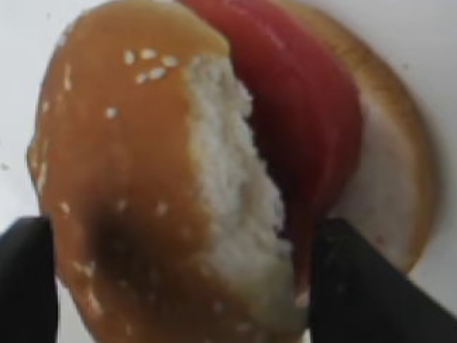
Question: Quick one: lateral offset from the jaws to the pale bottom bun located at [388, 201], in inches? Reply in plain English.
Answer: For the fingers to line up with the pale bottom bun located at [388, 201], the hand should shift 1.8 in to the right.

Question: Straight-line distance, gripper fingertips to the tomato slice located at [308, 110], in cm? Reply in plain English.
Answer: The gap between the jaw tips and the tomato slice located at [308, 110] is about 4.4 cm.

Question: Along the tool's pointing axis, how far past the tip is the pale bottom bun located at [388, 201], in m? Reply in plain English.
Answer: The forward offset of the pale bottom bun located at [388, 201] from the gripper's fingertips along the gripper's axis is 0.033 m.

